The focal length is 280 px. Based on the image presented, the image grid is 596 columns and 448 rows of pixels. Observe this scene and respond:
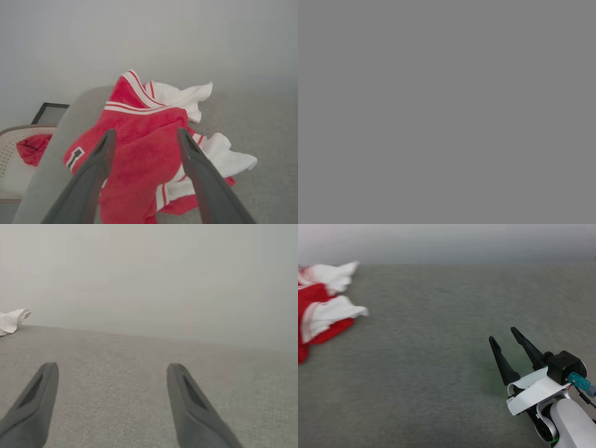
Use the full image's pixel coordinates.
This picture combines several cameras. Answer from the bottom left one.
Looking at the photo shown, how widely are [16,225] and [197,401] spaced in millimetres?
614

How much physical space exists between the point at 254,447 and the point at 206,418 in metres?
0.154

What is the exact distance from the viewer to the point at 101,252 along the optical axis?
20.78 inches

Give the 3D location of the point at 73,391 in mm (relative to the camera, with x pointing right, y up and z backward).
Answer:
(-79, -58, -284)

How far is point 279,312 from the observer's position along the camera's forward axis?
18.71 inches

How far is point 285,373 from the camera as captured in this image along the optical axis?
0.291m

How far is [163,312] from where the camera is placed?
546mm

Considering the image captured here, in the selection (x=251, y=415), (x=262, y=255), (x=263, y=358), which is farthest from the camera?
(x=262, y=255)

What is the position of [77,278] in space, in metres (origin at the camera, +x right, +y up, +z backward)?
(-0.155, 0.122, -0.577)

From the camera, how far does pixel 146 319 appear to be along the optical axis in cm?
56.7

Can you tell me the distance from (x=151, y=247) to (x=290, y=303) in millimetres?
240

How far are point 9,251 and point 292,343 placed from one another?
0.601 m

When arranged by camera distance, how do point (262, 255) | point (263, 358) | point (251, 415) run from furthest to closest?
point (262, 255)
point (263, 358)
point (251, 415)

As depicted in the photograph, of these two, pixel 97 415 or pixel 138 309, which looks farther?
pixel 138 309

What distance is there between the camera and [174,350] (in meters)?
0.343

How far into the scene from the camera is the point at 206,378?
0.290 metres

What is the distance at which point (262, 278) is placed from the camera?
18.02 inches

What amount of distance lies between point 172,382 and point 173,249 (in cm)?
41.4

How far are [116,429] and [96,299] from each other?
39.3 centimetres

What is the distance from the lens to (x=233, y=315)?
0.503 metres

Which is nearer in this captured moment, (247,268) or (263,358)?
(263,358)

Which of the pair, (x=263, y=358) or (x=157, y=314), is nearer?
(x=263, y=358)

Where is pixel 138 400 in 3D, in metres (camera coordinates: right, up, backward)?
(-0.011, -0.061, -0.264)
